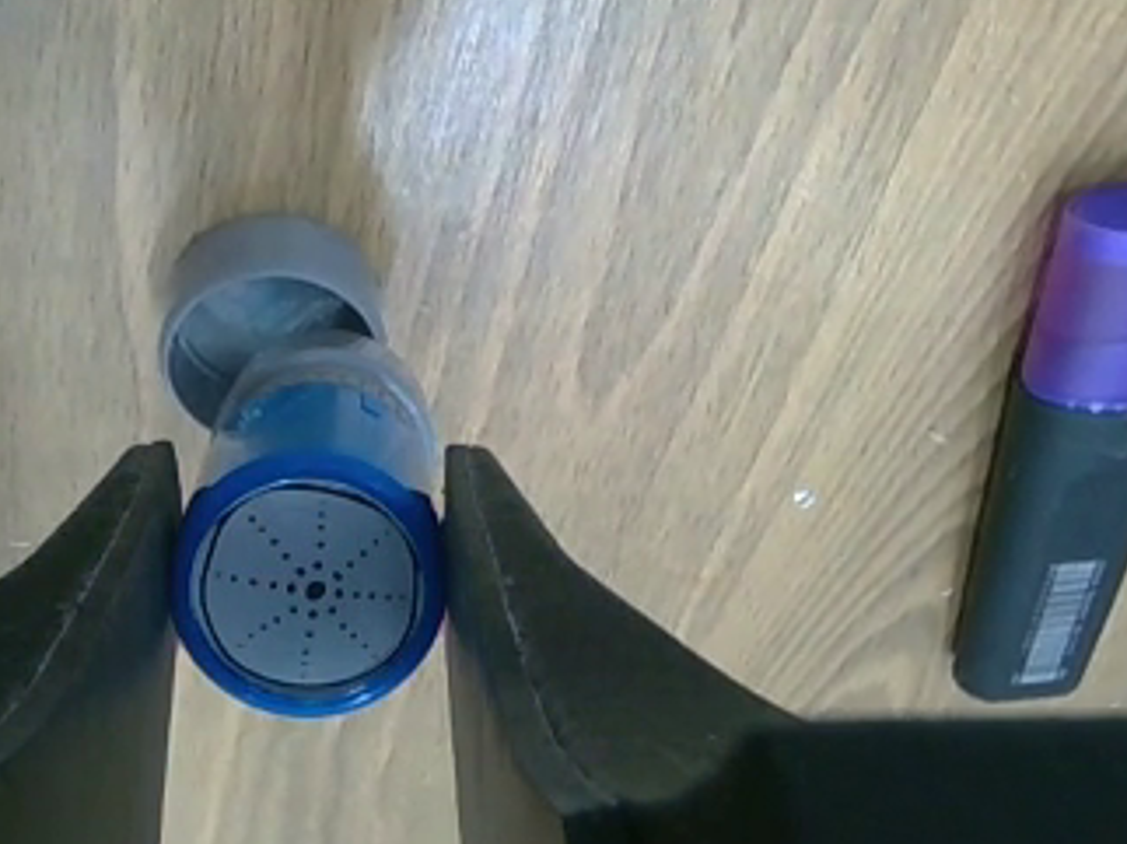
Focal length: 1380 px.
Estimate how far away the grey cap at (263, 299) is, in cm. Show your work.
Physical size ≈ 3.1 cm
Edge pixels: (163, 350), (357, 253)
Apparent size = sqrt((357 - 163)^2 + (350 - 253)^2) = 217 px
Distance = focal length * physical size / apparent size = 1380 * 3.1 / 217 = 19.7 cm
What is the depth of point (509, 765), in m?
0.033
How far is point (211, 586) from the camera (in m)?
0.102
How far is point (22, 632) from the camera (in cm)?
9.1
